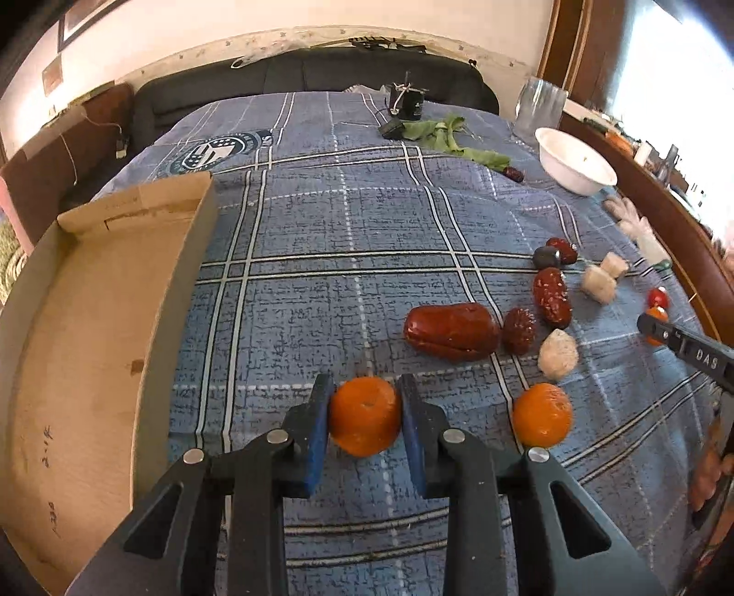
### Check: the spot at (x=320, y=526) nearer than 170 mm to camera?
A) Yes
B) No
A) Yes

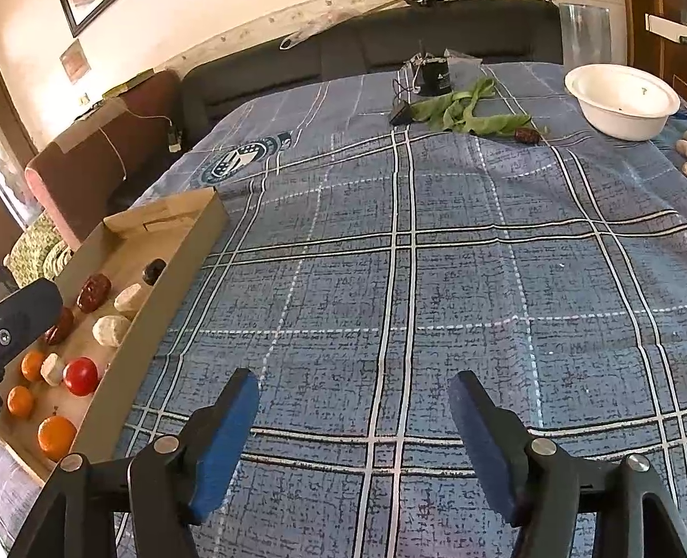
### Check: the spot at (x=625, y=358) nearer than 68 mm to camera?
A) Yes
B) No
B) No

